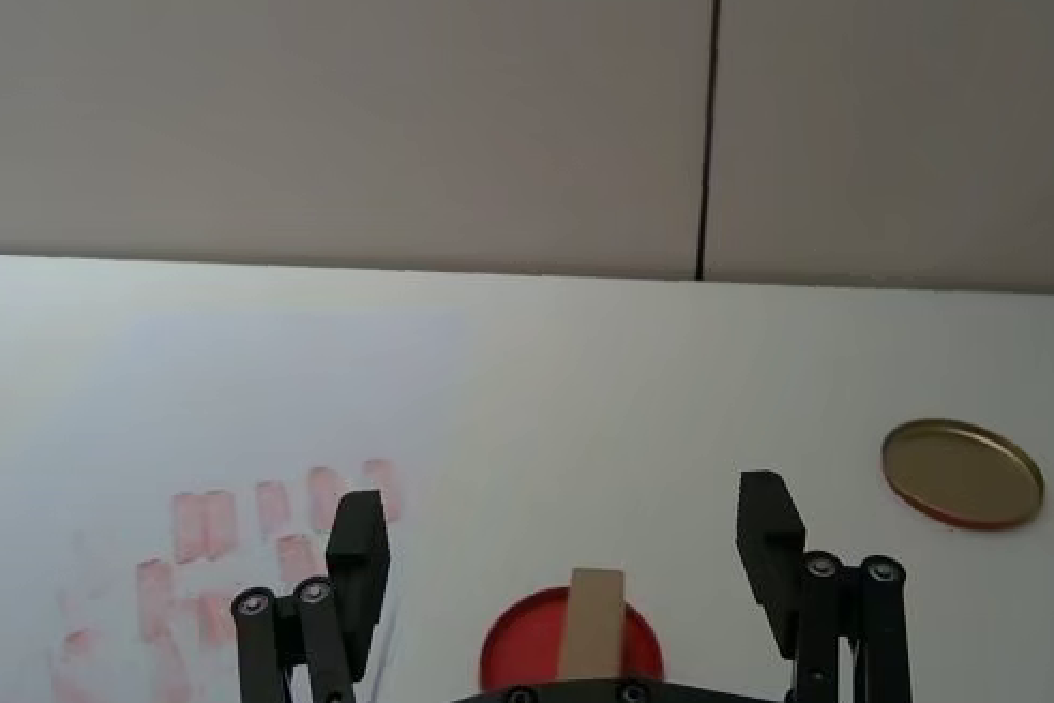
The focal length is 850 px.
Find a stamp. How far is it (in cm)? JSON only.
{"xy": [596, 618], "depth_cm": 28.3}
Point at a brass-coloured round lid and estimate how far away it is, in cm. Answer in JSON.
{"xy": [960, 470], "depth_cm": 39.1}
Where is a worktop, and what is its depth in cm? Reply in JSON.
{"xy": [821, 378], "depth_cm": 45.3}
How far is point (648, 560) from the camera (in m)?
0.356
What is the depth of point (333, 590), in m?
0.147
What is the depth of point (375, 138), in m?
0.512
